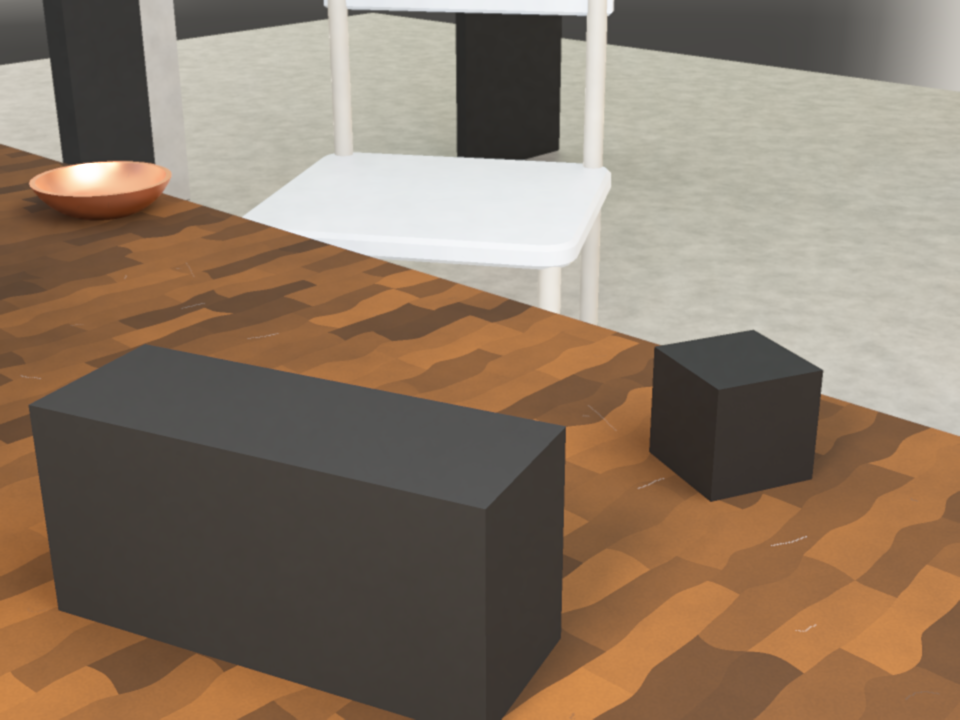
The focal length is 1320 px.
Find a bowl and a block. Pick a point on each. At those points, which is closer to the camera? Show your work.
Bowl: at (101, 183), depth ≈ 77.2 cm
Block: at (308, 528), depth ≈ 32.1 cm
Compare the depths: 32.1 < 77.2
Answer: block
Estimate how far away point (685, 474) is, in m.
0.443
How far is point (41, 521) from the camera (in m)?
0.421
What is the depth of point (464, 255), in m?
1.595
